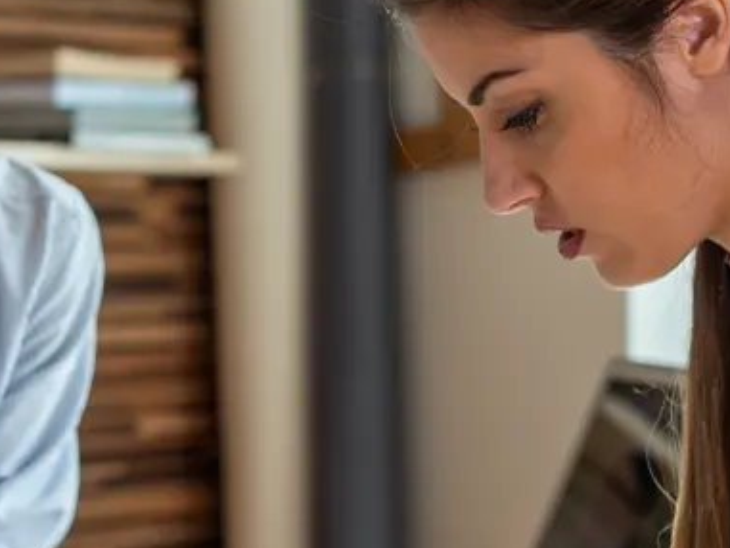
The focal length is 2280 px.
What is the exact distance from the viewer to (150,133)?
360 centimetres

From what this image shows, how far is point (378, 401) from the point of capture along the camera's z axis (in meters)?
3.64

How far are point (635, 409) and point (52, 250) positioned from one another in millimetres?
600

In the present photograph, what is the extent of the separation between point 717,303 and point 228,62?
220 centimetres

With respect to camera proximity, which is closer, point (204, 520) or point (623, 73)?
point (623, 73)

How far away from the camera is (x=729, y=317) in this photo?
1.62m

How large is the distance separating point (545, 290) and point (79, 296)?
4.93 feet

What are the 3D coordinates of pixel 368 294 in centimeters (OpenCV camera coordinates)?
(1, 3, 362)

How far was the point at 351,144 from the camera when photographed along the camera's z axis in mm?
3596

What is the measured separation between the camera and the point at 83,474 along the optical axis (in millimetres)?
3635

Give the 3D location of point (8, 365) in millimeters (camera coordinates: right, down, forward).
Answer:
(-319, 81, 2028)

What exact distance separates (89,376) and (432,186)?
5.26 feet

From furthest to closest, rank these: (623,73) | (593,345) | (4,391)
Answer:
1. (593,345)
2. (4,391)
3. (623,73)

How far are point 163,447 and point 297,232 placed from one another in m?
0.43

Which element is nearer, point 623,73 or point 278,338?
point 623,73

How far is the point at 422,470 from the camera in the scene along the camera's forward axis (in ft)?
12.4

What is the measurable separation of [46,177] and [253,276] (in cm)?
155

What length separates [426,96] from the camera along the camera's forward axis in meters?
3.67

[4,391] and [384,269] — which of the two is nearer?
[4,391]

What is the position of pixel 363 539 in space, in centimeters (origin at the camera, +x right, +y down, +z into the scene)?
(0, 42, 362)

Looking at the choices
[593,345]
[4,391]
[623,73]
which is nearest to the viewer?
[623,73]

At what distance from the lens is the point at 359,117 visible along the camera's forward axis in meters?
3.61

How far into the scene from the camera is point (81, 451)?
364 cm
